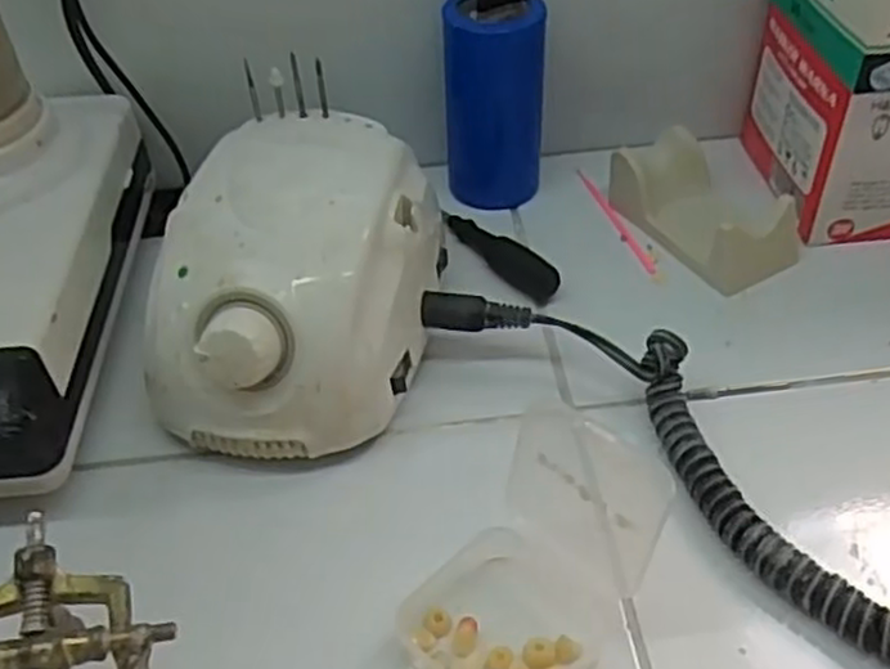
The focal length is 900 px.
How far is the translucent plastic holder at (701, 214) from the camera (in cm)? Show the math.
Edge pixels: (621, 148), (778, 272)
Actual size ≈ 10.0 cm
Size in the image = √((778 - 621)² + (272 - 148)²) = 200 px
Distance from the camera = focal length · actual size / size in the image = 900 · 10.0 / 200 = 45.0 cm
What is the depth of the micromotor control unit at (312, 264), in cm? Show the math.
Edge pixels: (292, 111), (292, 458)
Actual size ≈ 14.4 cm
Size in the image = 458 - 111 = 347 px
Distance from the camera = focal length · actual size / size in the image = 900 · 14.4 / 347 = 37.3 cm
